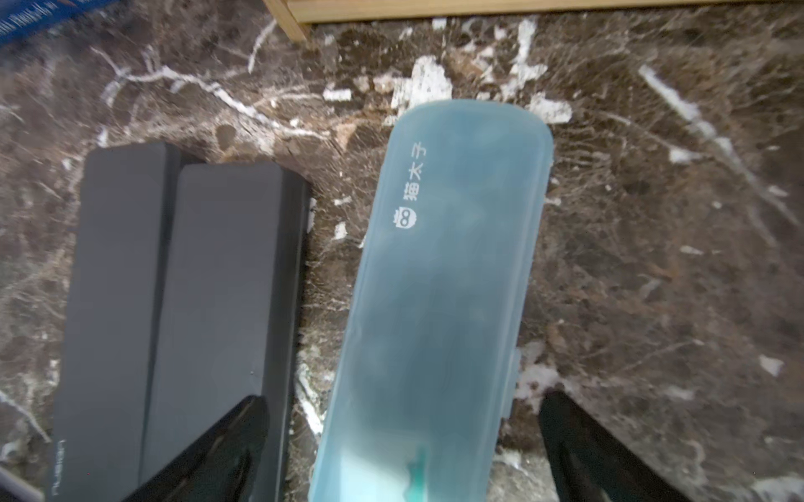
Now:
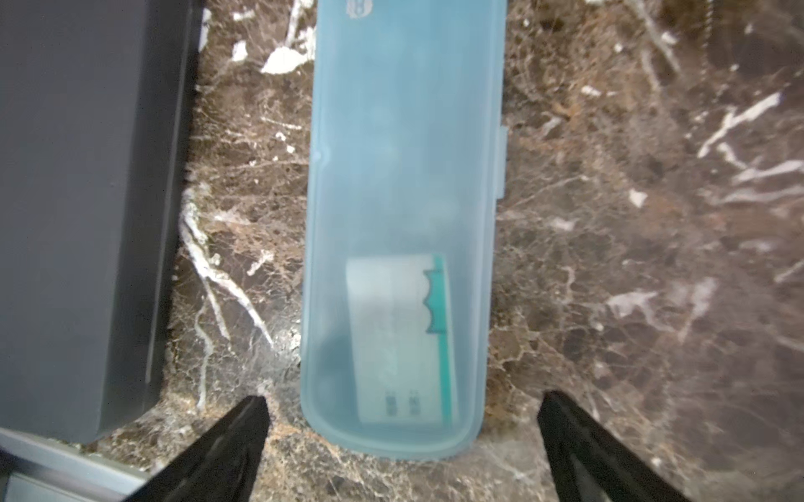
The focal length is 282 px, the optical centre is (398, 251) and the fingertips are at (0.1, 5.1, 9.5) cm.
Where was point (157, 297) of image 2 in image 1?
[281, 450]
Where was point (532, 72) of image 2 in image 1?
[621, 235]
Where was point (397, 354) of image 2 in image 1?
out of view
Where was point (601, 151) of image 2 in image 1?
[715, 313]
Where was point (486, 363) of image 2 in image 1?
out of view
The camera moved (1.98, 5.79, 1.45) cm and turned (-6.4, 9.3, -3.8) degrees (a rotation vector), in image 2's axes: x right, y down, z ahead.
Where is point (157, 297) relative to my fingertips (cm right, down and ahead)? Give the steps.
Match in image 1: (281, 450)
Lens distortion: small, but non-square pixels can throw off triangulation
Estimated depth ≈ 12.8 cm
Right of the camera ≈ -11.0 cm
Down from the camera ≈ 1.9 cm
From the fingertips = (right, down, depth) - fingertips = (-11.0, 1.9, 12.8) - (0.1, 5.1, 9.5) = (-11.1, -3.2, 3.3) cm
Between the fingers? no
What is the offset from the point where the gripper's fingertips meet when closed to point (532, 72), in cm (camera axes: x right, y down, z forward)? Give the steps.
Match in image 1: (621, 235)
Lens distortion: small
Corrected for the turn = (621, 235) rotated by (6.4, -9.3, 3.8) degrees = (558, 218)
Parallax in y = 218 - 72 = 146 px
Pixels from centre = 218 - 251 = -33 px
Depth = (focal length × move down - pixels from centre × move ahead) / parallax = (282 × 5.79 - (-33) × 1.45) / 146 = (1632.78 - (-47.85)) / 146 = 1680.63 / 146 = 11.5 cm
Right of the camera ≈ 5.5 cm
Down from the camera ≈ -6.8 cm
From the fingertips = (right, down, depth) - fingertips = (5.5, -6.8, 11.5) - (0.1, 5.1, 9.5) = (5.4, -11.9, 2.0) cm
Between the fingers? no
